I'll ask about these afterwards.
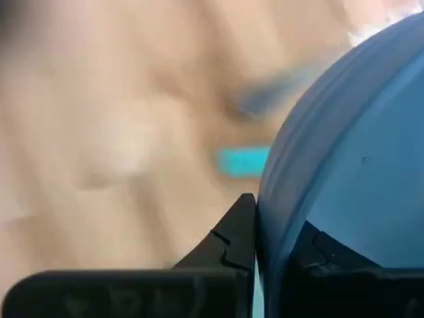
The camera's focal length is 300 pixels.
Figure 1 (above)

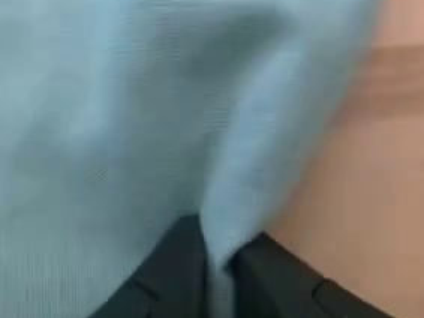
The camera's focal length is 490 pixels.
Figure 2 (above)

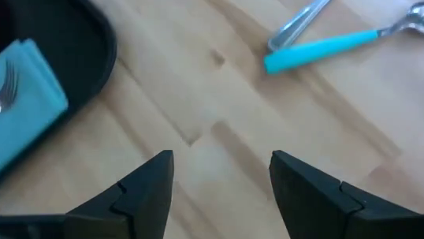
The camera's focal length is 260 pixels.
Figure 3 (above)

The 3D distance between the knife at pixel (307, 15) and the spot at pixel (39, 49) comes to 31.2 centimeters.
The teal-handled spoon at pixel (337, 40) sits 25.4 centimeters from the camera.
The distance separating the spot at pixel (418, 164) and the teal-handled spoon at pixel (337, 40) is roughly 13.4 centimeters.
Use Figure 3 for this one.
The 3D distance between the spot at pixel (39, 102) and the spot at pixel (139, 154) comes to 13.0 centimeters.
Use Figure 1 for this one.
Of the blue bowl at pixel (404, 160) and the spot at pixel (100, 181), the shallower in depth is the blue bowl at pixel (404, 160).
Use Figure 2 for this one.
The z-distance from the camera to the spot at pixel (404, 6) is 10.3 centimeters.
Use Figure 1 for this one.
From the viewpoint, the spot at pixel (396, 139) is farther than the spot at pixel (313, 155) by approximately 4.2 centimeters.
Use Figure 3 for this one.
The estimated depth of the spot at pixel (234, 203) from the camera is 24.4 centimeters.
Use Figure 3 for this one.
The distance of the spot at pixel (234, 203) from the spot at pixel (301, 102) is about 11.8 centimeters.
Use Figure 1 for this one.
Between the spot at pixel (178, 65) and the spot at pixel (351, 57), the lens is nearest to the spot at pixel (351, 57).
